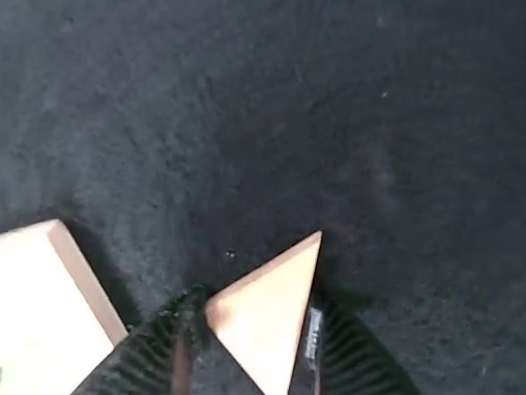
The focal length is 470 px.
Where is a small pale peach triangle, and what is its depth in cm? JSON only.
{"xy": [265, 312], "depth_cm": 10.9}
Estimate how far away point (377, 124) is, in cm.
9.1
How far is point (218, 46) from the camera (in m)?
0.09
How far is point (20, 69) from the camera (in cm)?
9.0
